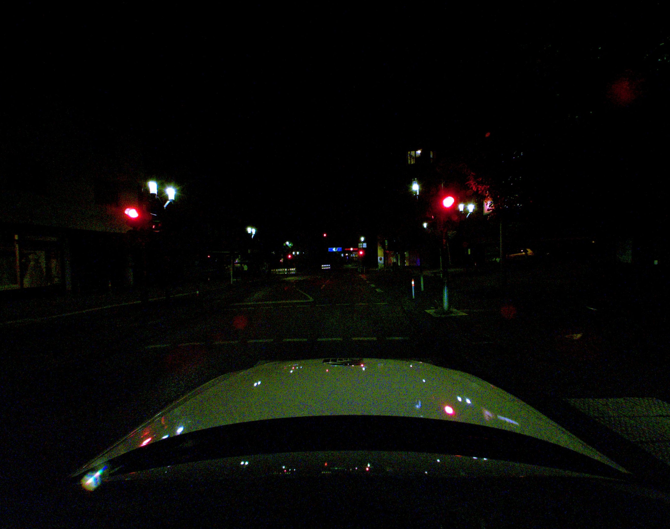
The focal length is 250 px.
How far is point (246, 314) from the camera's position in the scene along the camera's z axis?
8088mm

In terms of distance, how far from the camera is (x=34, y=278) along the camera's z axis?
40.8 ft

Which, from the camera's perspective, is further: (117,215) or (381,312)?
(117,215)

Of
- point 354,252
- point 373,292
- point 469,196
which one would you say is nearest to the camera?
point 469,196

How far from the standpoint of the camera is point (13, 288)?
1184cm

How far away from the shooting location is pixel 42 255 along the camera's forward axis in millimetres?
13114

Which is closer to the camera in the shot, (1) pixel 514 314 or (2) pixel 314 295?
(1) pixel 514 314

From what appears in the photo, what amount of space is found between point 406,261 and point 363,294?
35.9 m

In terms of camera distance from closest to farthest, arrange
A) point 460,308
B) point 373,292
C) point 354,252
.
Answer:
point 460,308 < point 373,292 < point 354,252

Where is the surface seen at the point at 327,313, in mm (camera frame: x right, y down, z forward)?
(-360, 1504, 7527)

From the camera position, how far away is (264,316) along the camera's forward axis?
24.4 feet

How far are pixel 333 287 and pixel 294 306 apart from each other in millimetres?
7210

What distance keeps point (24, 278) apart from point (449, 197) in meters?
18.1

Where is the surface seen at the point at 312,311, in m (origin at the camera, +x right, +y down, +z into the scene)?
(-0.84, 1.52, 7.90)

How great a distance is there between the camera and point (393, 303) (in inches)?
361

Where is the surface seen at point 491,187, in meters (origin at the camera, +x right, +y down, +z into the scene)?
(2.75, -1.35, 4.55)

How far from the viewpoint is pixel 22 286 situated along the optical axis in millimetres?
12529

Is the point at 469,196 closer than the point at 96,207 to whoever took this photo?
Yes

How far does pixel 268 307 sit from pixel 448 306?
599cm

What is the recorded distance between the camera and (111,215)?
15.0 m

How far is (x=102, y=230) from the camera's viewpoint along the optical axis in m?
14.4

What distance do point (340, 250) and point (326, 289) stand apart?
47870 millimetres

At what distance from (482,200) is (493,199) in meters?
0.30
